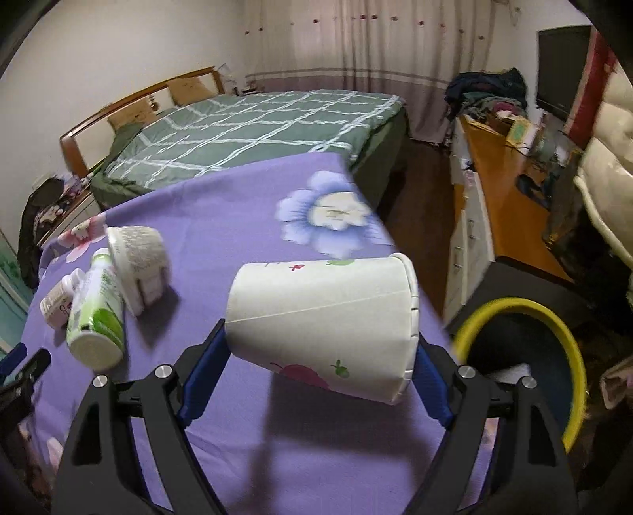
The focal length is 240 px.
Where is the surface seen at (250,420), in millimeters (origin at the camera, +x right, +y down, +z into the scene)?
(-43, 110, 135)

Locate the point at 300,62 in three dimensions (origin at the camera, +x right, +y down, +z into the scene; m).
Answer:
(-0.169, -2.368, 2.235)

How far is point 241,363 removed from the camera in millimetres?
166

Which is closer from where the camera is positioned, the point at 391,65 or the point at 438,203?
the point at 438,203

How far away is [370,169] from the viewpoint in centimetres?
94.4

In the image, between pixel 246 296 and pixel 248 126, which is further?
pixel 248 126

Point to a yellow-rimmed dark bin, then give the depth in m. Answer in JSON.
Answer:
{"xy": [518, 303], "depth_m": 0.220}

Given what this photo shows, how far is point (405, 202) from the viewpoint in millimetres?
1626

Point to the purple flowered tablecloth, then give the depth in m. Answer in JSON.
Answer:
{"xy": [222, 222], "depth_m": 0.280}

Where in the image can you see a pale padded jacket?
(609, 178)

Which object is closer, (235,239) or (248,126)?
(235,239)

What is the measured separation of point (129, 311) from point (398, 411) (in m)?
0.265

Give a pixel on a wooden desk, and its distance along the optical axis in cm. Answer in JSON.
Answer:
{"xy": [510, 206], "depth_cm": 56.4}

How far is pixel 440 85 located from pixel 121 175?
111.93 inches

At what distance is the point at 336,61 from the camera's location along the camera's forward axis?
2098 mm

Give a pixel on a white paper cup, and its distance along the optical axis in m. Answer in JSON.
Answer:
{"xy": [325, 317], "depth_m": 0.097}

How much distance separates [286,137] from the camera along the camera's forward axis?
0.941 m

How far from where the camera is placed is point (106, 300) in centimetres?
16.4

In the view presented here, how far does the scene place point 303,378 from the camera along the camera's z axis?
4.07 inches

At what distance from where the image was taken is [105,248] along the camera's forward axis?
22.4cm

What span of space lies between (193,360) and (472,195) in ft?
3.203

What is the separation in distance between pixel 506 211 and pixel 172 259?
0.809m
